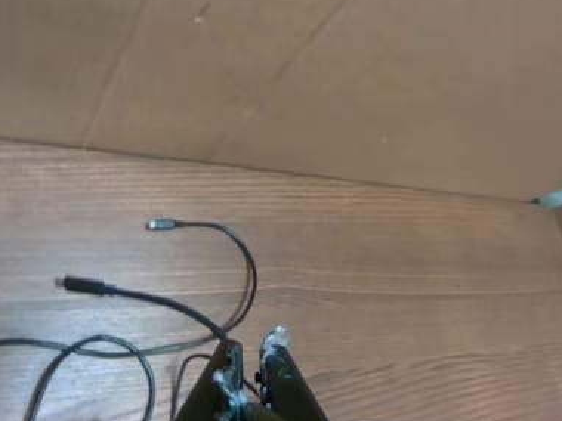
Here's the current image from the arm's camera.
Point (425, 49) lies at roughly 44.5 cm from the camera.
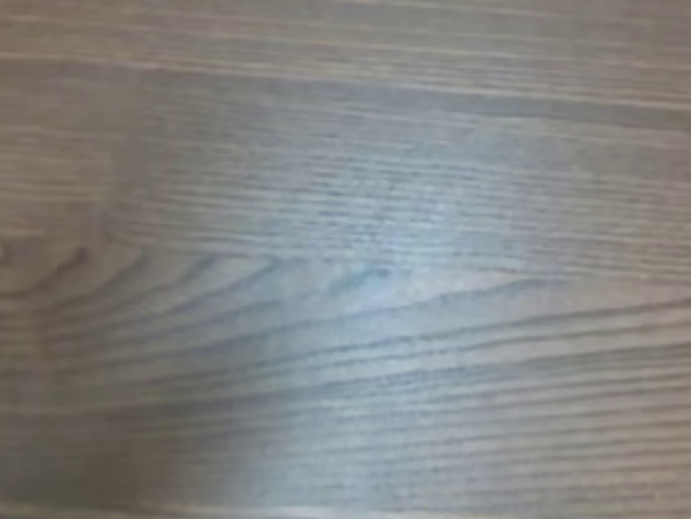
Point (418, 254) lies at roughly 42.8 cm from the camera.
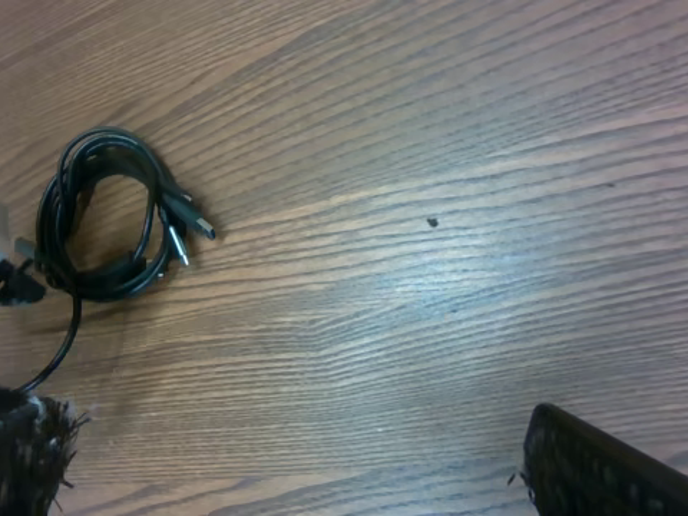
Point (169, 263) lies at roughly 32.1 cm from the camera.
